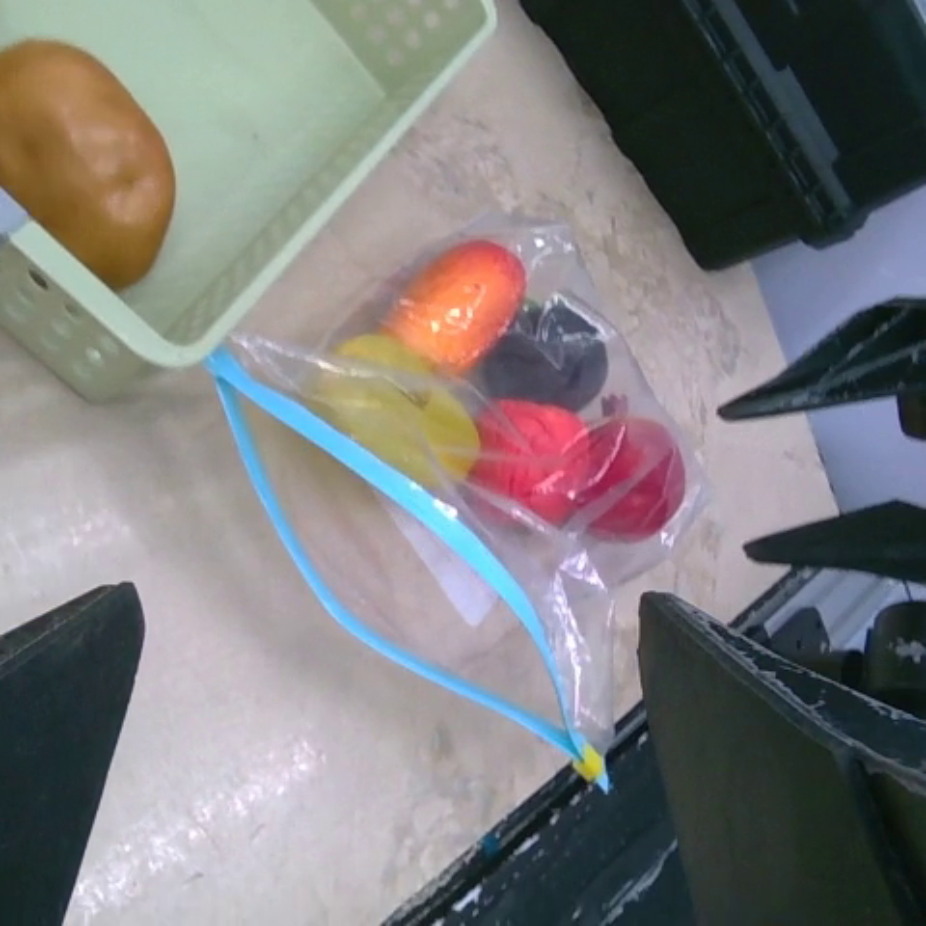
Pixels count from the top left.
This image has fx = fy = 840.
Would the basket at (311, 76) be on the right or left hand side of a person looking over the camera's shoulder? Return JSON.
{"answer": "left"}
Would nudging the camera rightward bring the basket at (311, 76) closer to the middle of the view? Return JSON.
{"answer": "no"}
